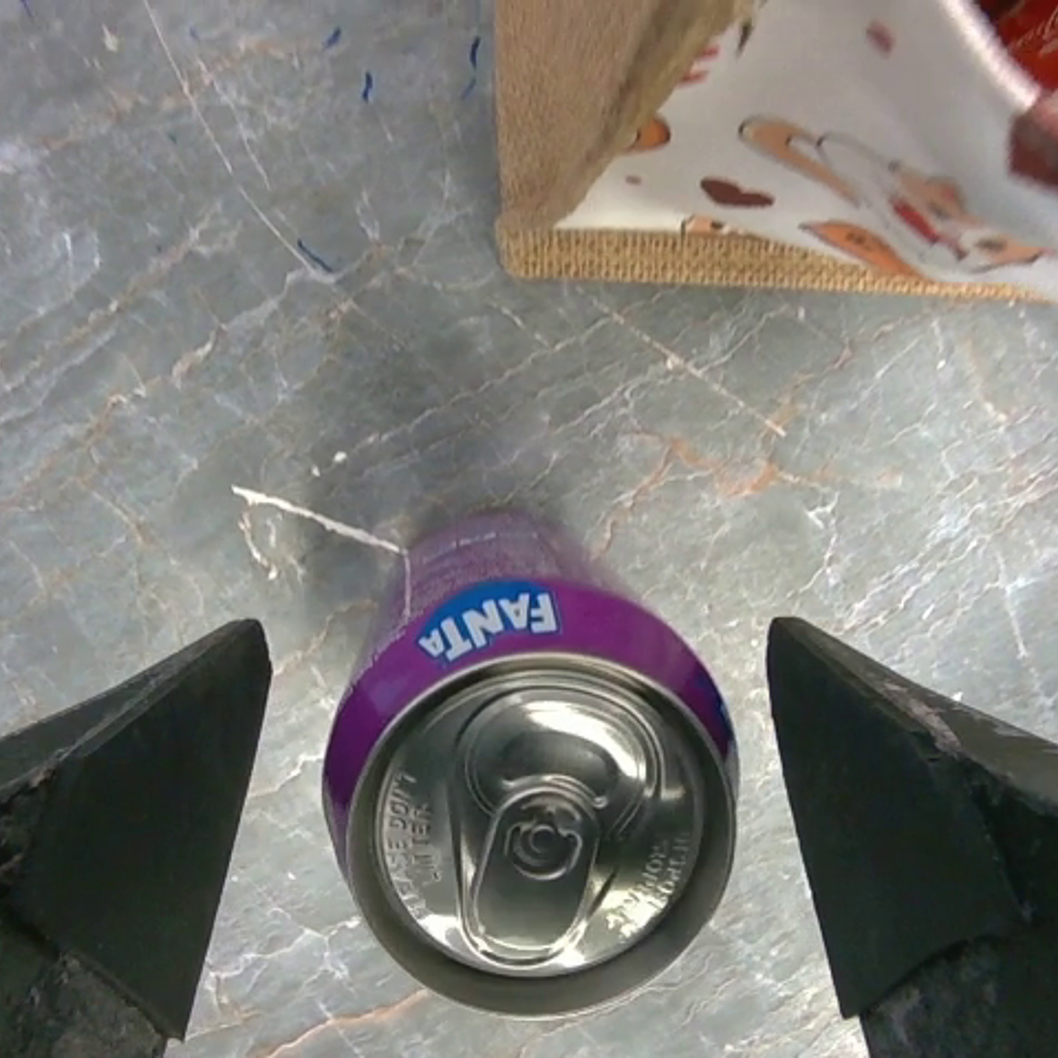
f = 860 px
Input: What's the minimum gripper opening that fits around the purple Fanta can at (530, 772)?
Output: Roughly 6.0 centimetres.
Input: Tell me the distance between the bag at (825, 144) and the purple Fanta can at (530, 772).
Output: Approximately 10.4 centimetres.
